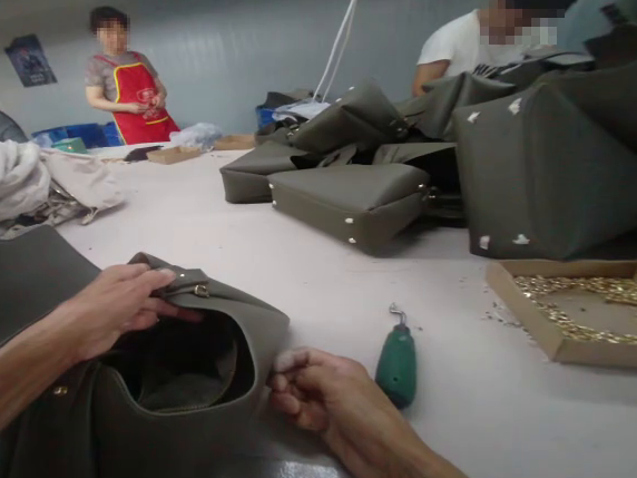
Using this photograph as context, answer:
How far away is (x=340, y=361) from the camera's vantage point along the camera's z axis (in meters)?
0.316

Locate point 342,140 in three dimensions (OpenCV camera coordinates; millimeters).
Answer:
(51, -305, 837)

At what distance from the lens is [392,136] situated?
2.648 feet

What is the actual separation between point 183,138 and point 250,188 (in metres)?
0.842

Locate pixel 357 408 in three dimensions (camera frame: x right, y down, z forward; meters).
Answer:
(0.022, 0.150, 0.263)

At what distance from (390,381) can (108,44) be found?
2412 millimetres

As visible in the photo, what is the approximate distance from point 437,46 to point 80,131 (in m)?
3.924

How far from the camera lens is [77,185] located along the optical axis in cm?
72.8

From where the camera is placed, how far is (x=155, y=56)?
10.814ft

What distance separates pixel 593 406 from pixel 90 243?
732 millimetres

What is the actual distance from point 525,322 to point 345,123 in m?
0.570

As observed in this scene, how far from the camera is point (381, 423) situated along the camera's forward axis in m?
0.257

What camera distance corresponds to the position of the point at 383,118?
0.761 metres

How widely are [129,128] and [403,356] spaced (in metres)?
2.021

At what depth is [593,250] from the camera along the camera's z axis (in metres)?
0.517

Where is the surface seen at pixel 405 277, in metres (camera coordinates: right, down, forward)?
(0.109, 0.066, 0.519)

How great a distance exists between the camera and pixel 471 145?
0.551 m

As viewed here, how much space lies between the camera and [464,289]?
499mm
